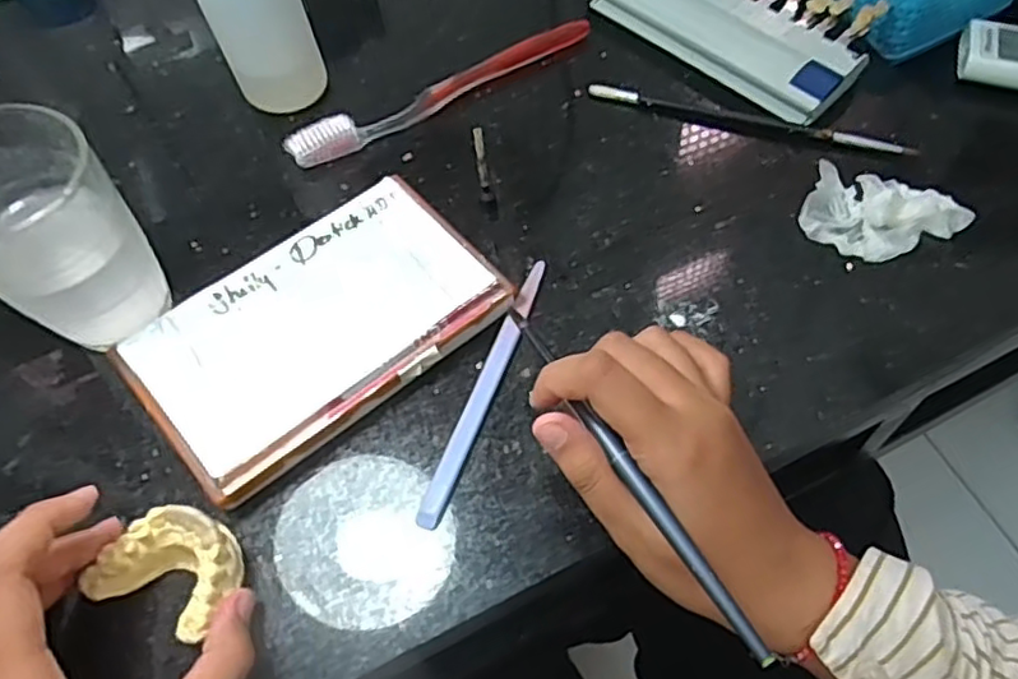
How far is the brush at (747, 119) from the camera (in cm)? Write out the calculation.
Edge pixels: (586, 90), (915, 155)
Physical span across the view ≈ 19.0 cm
Span in pixels = √((915 - 586)² + (155 - 90)²) = 335 px
Focal length ≈ 750 px
Depth = focal length · physical span / span in pixels = 750 · 19.0 / 335 = 42.5 cm
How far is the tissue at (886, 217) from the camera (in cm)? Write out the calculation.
Edge pixels: (814, 183), (969, 226)
Physical span across the view ≈ 8.3 cm
Span in pixels = √((969 - 814)² + (226 - 183)²) = 161 px
Depth = focal length · physical span / span in pixels = 750 · 8.3 / 161 = 38.7 cm
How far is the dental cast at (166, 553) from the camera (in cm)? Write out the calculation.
Edge pixels: (78, 588), (243, 553)
Physical span across the view ≈ 6.4 cm
Span in pixels = √((243 - 78)² + (588 - 553)²) = 169 px
Depth = focal length · physical span / span in pixels = 750 · 6.4 / 169 = 28.4 cm
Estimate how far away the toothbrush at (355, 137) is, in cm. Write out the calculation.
Edge pixels: (288, 154), (585, 38)
Physical span across the view ≈ 18.2 cm
Span in pixels = √((585 - 288)² + (154 - 38)²) = 319 px
Depth = focal length · physical span / span in pixels = 750 · 18.2 / 319 = 42.8 cm
